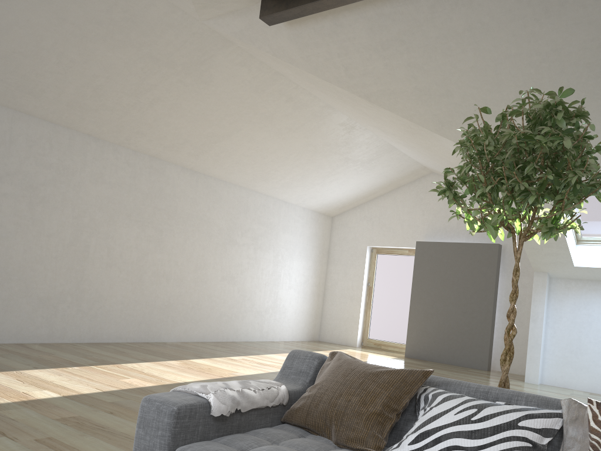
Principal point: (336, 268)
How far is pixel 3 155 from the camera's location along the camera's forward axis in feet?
20.0

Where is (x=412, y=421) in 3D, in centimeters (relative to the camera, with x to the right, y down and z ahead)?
(30, 61, 206)

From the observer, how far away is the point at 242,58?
6120 mm

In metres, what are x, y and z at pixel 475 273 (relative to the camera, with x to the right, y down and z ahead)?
(2.50, 0.08, 9.38)

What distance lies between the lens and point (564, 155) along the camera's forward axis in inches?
86.1

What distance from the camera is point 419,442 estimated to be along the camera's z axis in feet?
5.82

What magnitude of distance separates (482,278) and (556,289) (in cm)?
147

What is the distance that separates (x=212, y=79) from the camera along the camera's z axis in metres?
6.37

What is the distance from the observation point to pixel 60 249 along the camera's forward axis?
6.72 meters

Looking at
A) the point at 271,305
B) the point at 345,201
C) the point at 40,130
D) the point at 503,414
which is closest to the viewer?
the point at 503,414

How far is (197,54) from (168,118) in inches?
51.3

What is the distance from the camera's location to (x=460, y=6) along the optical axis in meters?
4.35

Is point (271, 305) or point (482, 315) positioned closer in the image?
point (482, 315)

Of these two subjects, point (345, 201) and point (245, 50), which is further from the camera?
point (345, 201)

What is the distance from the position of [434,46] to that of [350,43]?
0.83 metres

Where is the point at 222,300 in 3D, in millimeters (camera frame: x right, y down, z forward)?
(-1994, 551, 9079)

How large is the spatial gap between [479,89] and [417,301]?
542 centimetres

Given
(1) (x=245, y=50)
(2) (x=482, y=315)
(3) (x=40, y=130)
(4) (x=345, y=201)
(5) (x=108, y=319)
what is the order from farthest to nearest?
(4) (x=345, y=201) → (2) (x=482, y=315) → (5) (x=108, y=319) → (3) (x=40, y=130) → (1) (x=245, y=50)

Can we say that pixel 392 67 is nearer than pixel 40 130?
Yes

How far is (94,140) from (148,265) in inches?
75.3

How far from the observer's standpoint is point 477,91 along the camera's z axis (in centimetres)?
513

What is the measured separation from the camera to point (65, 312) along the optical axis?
6821 mm

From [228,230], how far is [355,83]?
14.2ft
